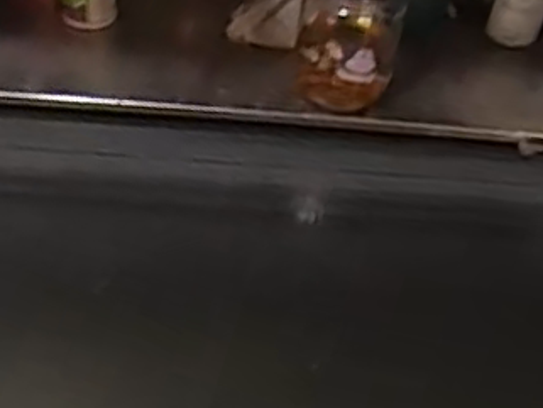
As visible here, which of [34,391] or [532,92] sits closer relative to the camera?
[34,391]

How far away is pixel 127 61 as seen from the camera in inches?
34.31

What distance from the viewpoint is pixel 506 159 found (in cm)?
82.0

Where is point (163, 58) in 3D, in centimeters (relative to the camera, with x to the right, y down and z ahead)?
(-9.9, -13.3, 87.9)

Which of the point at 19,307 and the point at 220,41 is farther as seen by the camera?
the point at 220,41

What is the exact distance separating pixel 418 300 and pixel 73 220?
0.304 m

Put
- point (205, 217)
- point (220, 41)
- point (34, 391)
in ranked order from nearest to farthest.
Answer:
point (34, 391) → point (205, 217) → point (220, 41)

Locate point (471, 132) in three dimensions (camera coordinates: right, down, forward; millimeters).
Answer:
(166, -59, 815)

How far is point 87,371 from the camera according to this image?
0.627 m

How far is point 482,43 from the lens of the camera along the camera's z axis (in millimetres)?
923

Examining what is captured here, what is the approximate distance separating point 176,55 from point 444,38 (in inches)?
10.02

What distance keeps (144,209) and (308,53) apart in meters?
0.196

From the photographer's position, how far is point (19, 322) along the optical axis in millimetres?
645

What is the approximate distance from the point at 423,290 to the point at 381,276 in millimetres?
37

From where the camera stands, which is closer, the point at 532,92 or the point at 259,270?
the point at 259,270

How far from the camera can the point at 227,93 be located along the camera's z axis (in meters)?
0.809

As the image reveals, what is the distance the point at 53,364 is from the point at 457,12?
541 millimetres

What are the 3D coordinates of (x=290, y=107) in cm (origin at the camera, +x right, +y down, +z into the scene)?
(1.5, -8.0, 80.7)

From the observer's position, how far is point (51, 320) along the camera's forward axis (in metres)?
0.644

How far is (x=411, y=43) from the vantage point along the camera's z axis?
3.010 ft

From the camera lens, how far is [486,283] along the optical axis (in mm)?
819

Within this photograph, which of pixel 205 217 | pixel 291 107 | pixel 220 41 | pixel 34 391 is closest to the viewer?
pixel 34 391

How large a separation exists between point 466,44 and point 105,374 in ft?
1.618
